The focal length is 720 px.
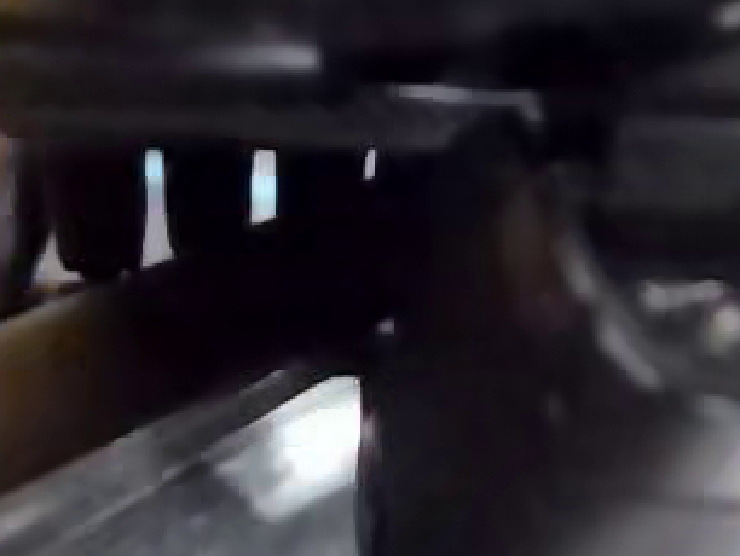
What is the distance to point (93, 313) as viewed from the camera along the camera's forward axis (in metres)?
0.091

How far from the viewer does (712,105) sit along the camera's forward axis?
5.6 cm

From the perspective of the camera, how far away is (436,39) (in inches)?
2.06

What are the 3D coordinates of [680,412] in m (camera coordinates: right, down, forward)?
(0.019, 0.008, 0.047)

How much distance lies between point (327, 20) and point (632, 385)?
3.1cm

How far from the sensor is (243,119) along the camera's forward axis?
59 mm

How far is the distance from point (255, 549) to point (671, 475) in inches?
2.42

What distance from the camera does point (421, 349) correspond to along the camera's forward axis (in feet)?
0.229

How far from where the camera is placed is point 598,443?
0.050 metres

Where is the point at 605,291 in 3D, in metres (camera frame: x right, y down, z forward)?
(0.015, 0.001, 0.050)

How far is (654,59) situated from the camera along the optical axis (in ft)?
0.180

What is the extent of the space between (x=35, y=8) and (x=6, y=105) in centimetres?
1.4

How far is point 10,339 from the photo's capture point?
0.288 ft

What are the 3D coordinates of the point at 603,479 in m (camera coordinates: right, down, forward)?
(0.016, 0.014, 0.051)

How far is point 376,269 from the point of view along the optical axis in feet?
0.311

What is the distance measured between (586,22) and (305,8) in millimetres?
20
